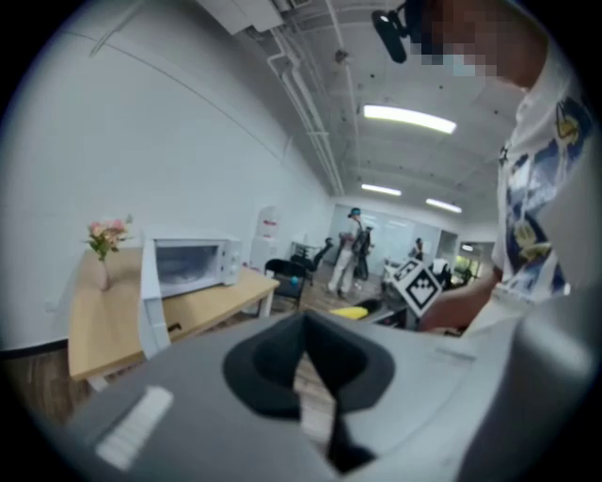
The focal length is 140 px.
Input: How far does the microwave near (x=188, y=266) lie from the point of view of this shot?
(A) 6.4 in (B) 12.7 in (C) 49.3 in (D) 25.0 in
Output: D
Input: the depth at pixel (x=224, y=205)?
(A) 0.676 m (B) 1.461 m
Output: B
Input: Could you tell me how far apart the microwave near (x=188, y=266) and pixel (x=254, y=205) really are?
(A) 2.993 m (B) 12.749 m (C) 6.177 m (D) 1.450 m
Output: D
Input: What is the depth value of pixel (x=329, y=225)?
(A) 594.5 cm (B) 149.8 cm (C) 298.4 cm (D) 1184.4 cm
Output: A
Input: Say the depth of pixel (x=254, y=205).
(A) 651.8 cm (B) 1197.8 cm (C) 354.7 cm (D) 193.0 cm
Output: D
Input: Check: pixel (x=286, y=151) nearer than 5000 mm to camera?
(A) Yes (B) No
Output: A
